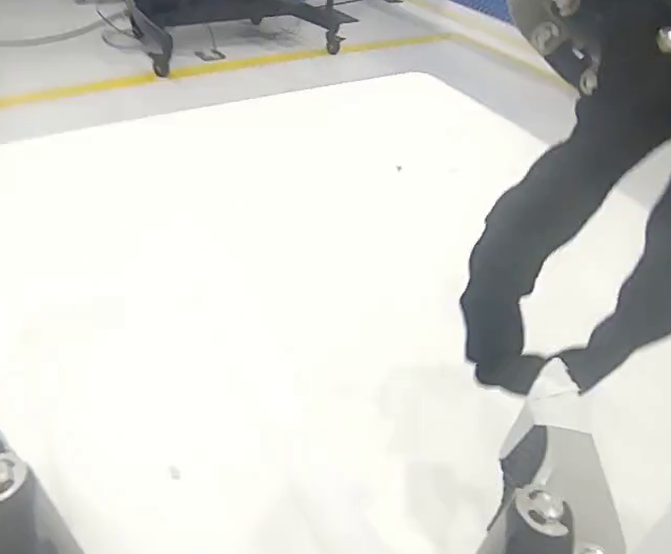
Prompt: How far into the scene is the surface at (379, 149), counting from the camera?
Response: 63.4 centimeters

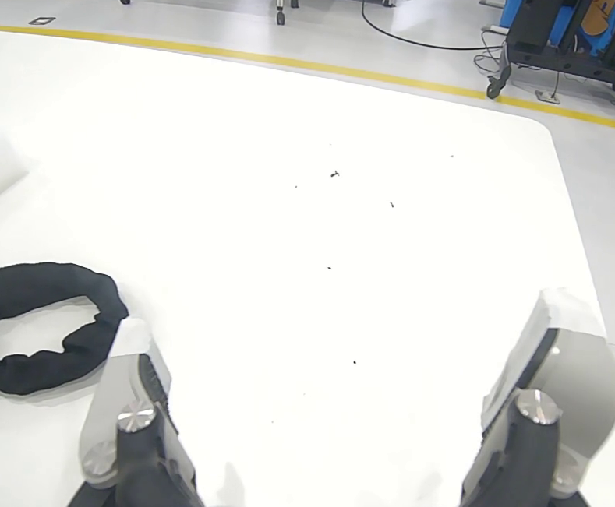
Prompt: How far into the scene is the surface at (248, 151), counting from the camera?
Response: 42.3 centimeters

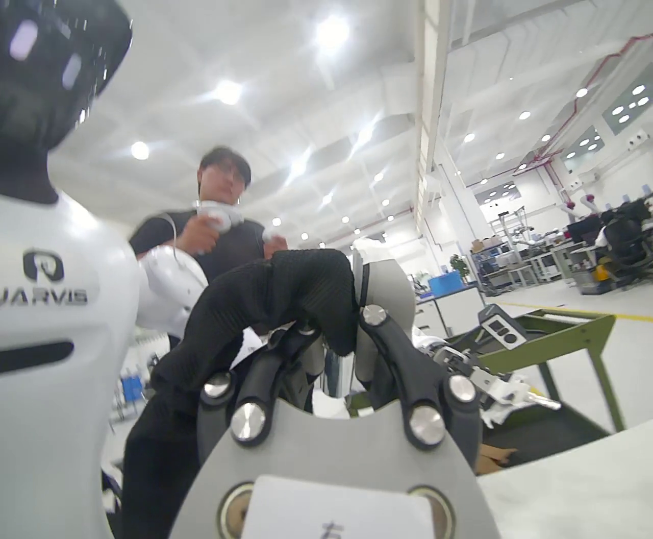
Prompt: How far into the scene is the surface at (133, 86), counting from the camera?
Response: 266.6 centimeters

